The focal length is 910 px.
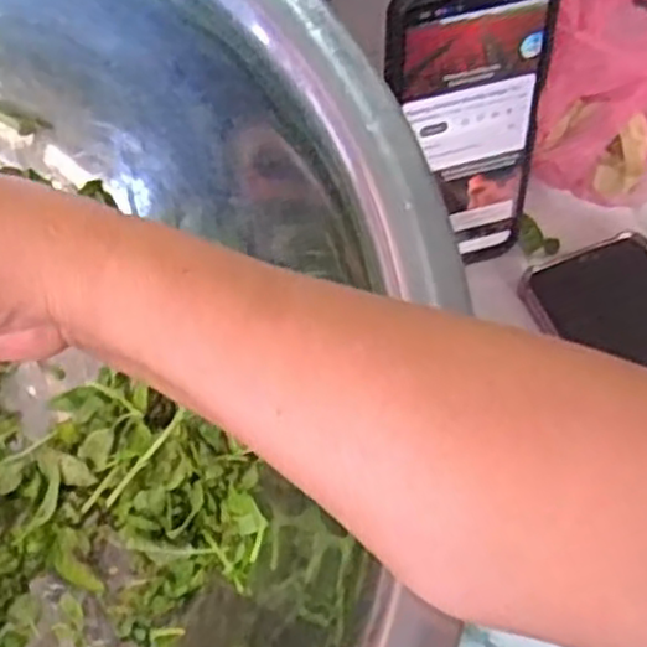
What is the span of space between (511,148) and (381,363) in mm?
265

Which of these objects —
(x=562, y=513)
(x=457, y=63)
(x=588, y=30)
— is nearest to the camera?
(x=562, y=513)

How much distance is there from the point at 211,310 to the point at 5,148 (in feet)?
1.027

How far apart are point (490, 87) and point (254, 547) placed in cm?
24.6

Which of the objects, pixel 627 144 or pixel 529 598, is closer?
pixel 529 598

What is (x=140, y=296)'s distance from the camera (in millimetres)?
251

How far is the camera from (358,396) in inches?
9.63

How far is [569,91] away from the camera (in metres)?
0.503

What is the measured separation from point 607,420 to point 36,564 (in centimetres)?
29.5

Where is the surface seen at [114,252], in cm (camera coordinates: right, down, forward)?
(-5.8, -2.0, 25.0)

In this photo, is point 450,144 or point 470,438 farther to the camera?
point 450,144

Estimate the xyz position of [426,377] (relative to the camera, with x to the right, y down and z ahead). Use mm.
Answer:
(27, 15, 245)

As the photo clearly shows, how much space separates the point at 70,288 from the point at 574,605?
0.531 ft

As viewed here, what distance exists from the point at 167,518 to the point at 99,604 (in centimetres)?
5.1

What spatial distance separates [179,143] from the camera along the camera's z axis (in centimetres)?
46.6

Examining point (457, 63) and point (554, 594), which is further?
point (457, 63)

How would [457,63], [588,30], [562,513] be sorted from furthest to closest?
[588,30]
[457,63]
[562,513]

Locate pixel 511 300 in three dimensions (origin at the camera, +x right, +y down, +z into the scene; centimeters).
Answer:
(10.6, -1.3, 52.3)

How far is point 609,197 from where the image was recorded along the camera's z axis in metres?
0.517

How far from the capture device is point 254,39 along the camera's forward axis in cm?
39.8

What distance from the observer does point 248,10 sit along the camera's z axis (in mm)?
395

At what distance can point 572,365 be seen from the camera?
255mm

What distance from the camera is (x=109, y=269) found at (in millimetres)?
249
